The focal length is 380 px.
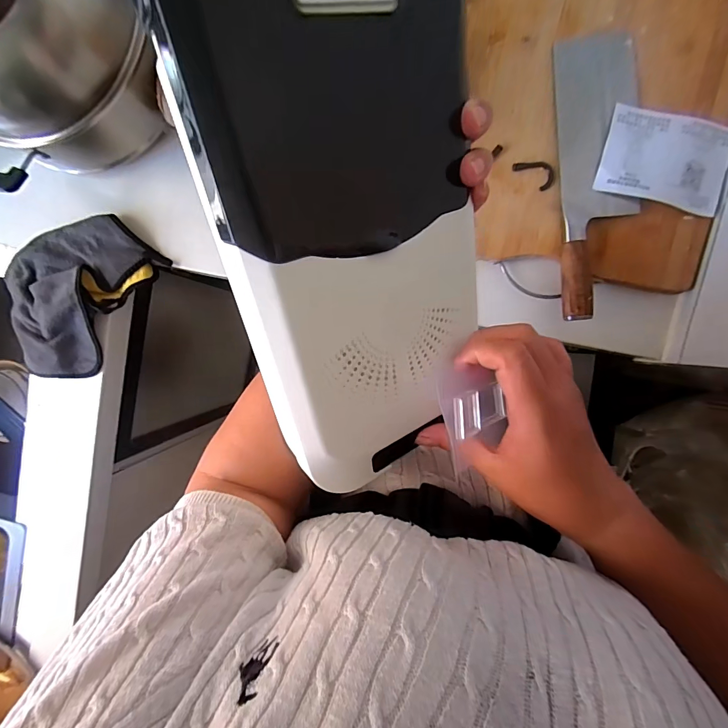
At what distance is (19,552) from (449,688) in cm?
72.3

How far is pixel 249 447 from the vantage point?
266mm

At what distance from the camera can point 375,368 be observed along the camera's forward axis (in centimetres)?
22.5

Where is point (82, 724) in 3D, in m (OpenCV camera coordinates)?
(-0.104, 0.133, 0.138)

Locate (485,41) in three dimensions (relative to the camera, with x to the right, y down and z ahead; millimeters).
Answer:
(142, -378, 462)

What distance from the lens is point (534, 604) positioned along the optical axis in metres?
0.18

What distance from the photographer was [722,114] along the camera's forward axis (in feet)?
1.46

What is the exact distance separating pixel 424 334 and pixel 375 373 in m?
0.04

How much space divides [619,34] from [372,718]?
0.66 m

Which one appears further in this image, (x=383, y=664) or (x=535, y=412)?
(x=535, y=412)

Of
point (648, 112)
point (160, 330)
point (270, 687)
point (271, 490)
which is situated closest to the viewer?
point (270, 687)

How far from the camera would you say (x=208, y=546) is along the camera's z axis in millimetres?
213

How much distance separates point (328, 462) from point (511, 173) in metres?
0.42

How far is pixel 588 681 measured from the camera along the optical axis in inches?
6.12

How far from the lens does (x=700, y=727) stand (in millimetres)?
152

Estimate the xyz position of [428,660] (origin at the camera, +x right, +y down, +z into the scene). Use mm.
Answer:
(24, 114, 146)

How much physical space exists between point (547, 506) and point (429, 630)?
115 millimetres

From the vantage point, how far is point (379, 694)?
0.449 feet

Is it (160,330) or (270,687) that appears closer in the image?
(270,687)

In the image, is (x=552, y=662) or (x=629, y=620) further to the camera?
(x=629, y=620)

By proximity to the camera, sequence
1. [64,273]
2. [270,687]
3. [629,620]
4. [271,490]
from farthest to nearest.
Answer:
[64,273], [271,490], [629,620], [270,687]

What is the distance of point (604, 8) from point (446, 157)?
433mm

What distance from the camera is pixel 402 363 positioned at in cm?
23.6
